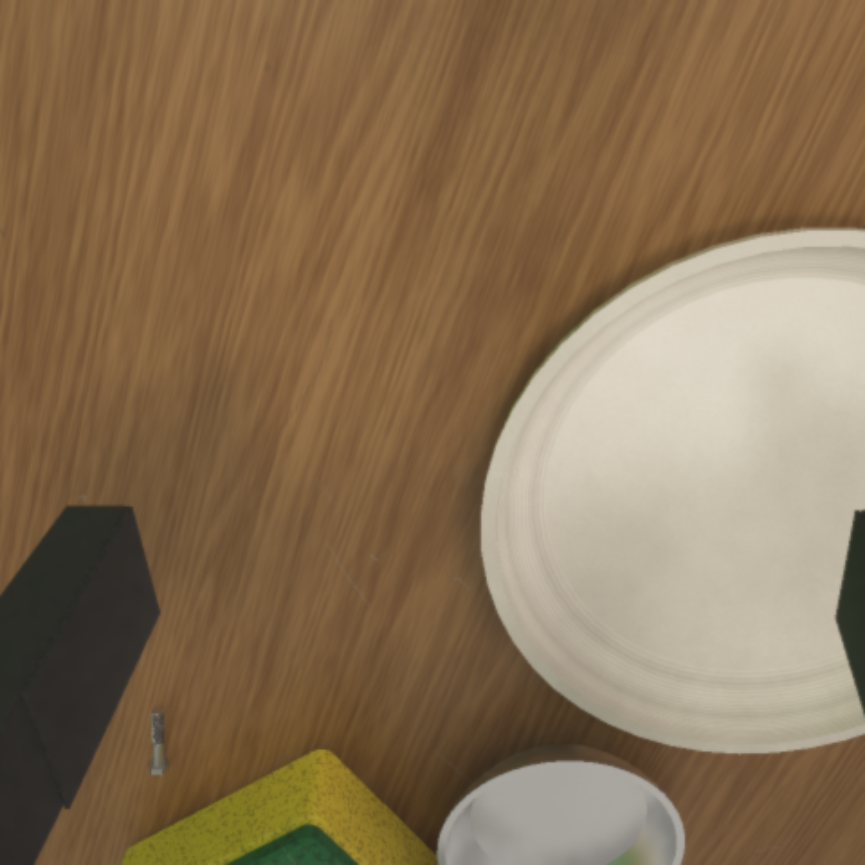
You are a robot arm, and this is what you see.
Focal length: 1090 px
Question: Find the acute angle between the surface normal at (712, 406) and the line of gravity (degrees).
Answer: 0

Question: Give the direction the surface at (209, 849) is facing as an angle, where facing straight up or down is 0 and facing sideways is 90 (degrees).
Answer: 90

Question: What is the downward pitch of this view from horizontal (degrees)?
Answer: 61

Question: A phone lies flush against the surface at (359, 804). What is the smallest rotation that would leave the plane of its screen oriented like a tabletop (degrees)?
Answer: 90

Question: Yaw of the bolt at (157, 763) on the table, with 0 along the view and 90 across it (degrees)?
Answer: 2

